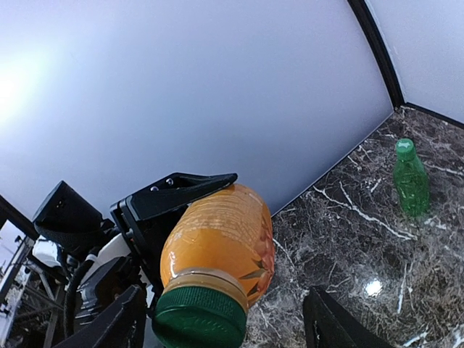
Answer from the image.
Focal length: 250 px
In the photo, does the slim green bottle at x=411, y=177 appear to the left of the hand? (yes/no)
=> No
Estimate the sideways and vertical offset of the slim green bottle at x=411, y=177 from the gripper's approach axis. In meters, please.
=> It's 0.282 m to the right and 0.049 m down.
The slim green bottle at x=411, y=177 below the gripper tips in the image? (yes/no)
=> No.
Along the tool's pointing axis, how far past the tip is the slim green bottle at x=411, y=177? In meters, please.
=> About 0.212 m, forward only.
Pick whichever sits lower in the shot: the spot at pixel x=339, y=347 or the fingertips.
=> In the shot, the spot at pixel x=339, y=347 appears lower than the fingertips.
